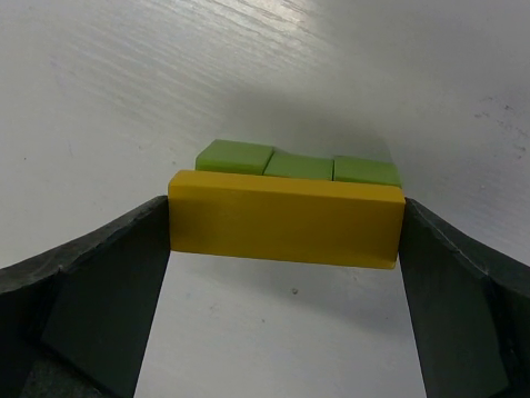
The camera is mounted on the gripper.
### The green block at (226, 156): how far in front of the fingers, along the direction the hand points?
Approximately 0.022m

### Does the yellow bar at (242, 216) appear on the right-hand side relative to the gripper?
No

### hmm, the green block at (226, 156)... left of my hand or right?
Left

